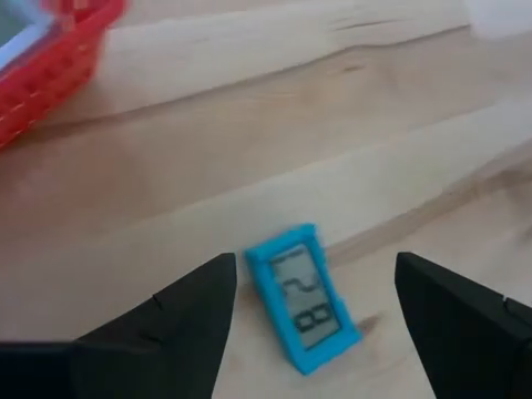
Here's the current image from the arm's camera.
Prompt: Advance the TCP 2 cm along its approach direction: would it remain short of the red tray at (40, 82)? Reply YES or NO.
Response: YES

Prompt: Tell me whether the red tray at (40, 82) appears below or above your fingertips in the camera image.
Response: above

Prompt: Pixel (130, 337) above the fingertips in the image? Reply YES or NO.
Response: NO

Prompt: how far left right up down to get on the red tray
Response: left by 9.5 cm and up by 5.2 cm

